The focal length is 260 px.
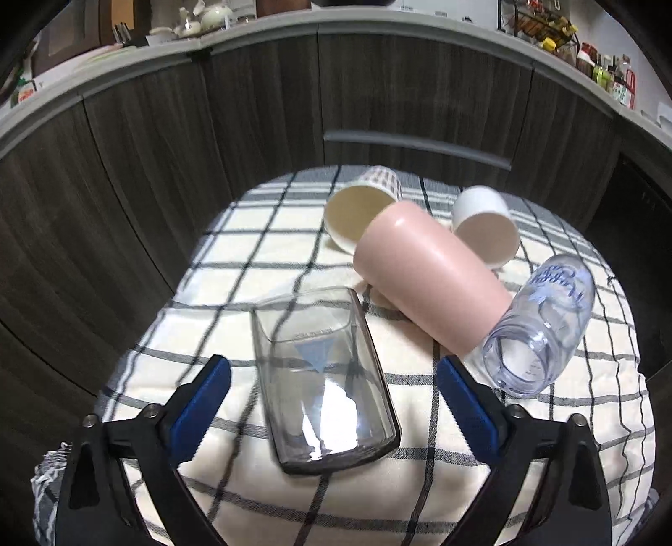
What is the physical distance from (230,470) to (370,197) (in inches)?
8.92

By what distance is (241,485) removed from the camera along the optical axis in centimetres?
11.7

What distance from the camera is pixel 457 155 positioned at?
628 millimetres

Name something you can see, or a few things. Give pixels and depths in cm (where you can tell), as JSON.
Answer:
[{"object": "white paper cup", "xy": [482, 227], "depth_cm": 19.6}, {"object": "pink cup", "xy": [428, 276], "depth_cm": 15.5}, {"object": "clear smoky square glass", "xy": [323, 378]}, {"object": "plaid paper cup", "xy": [360, 206], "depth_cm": 21.1}, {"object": "checked cloth", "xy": [235, 234], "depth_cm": 27.3}]

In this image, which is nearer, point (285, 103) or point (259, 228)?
point (259, 228)

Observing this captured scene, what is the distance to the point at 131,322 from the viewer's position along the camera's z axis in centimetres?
52.8

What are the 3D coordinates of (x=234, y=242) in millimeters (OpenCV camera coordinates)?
(-107, -46, 264)

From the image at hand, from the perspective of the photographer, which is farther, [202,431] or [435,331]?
[435,331]

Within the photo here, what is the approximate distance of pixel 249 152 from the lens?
0.77 metres

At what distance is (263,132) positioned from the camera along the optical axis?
706 mm

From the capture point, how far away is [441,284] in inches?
5.94

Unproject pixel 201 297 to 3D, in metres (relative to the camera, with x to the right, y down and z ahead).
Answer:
(-0.121, 0.011, 0.215)

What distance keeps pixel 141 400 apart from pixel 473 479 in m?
0.25

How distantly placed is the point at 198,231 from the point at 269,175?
31.5 centimetres

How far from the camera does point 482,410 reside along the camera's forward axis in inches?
2.70

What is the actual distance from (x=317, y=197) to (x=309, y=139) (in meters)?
0.52

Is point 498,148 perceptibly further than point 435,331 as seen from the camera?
Yes

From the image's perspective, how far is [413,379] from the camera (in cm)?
16.5
